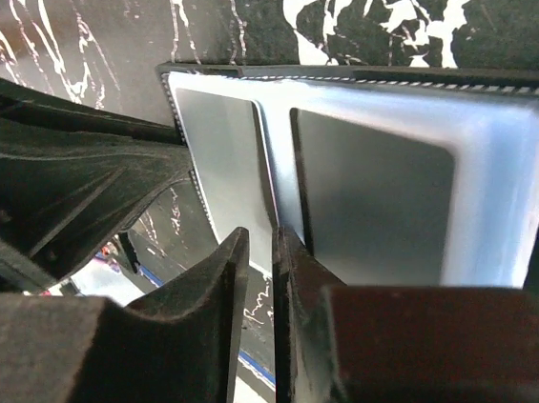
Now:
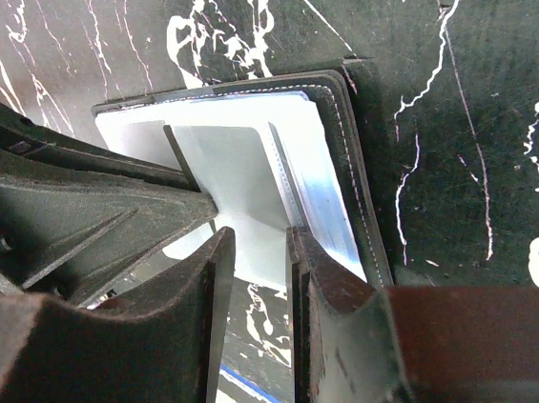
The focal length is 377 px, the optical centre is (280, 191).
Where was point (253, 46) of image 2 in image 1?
[438, 17]
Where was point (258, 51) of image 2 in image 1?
[444, 27]
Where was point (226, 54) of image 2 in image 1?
[384, 24]
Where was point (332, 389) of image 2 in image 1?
on the gripper
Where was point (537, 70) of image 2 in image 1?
out of view
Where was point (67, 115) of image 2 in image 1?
[115, 70]
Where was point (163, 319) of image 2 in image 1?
on the gripper
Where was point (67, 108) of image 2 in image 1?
[117, 61]
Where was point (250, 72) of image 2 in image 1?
[417, 56]
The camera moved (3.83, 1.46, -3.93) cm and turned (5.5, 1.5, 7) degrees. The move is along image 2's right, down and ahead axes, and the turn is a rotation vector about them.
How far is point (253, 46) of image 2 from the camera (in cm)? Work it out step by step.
Same point in image 1: (438, 17)
Lens distortion: small
Corrected for the turn = (438, 17) rotated by (-5.5, -1.5, -7) degrees = (401, 44)
Parallax in x = 401 − 253 = 148 px
Pixels from centre = 401 − 280 = 121 px
Depth = (focal length × move right − pixels from centre × move ahead) ÷ parallax = (377 × 3.83 − 121 × (-3.93)) ÷ 148 = (1443.91 − (-475.53)) ÷ 148 = 1919.44 ÷ 148 = 13.0 cm
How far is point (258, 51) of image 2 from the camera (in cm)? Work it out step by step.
Same point in image 1: (444, 27)
Lens distortion: small
Corrected for the turn = (444, 27) rotated by (-5.5, -1.5, -7) degrees = (409, 53)
Parallax in x = 409 − 258 = 151 px
Pixels from centre = 409 − 280 = 129 px
Depth = (focal length × move right − pixels from centre × move ahead) ÷ parallax = (377 × 3.83 − 129 × (-3.93)) ÷ 151 = (1443.91 − (-506.97)) ÷ 151 = 1950.88 ÷ 151 = 12.9 cm
